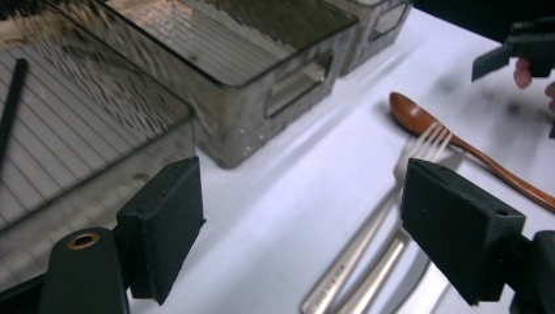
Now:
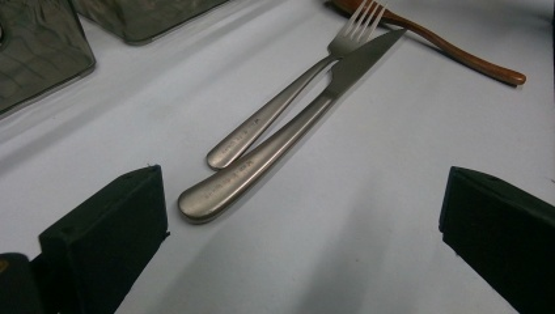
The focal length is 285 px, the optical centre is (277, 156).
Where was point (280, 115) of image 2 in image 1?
[359, 257]
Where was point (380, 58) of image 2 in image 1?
hidden
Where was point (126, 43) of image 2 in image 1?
[219, 166]
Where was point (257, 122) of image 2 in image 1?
[342, 269]
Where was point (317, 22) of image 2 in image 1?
[382, 139]
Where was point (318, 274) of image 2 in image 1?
out of view
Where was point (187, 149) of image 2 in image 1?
[283, 297]
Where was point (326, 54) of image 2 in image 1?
[393, 180]
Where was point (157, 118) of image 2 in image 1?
[254, 258]
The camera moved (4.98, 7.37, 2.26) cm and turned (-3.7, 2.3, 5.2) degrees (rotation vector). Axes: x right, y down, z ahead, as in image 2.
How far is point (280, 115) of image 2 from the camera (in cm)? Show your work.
In image 1: (359, 257)
Lens distortion: small
With the camera's turn undone = (359, 257) rotated by (3.7, -2.3, -5.2) degrees = (353, 229)
Disparity in y = 229 - 115 = 114 px
Pixels from centre = 229 - 156 = 73 px
Depth = (focal length × move down - pixels from centre × move ahead) / disparity = (285 × 7.37 - 73 × 2.26) / 114 = (2100.45 - 164.98) / 114 = 1935.47 / 114 = 17.0 cm
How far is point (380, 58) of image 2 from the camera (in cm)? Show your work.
In image 1: hidden, so can't triangulate
Depth by eye ≈ 21.5 cm
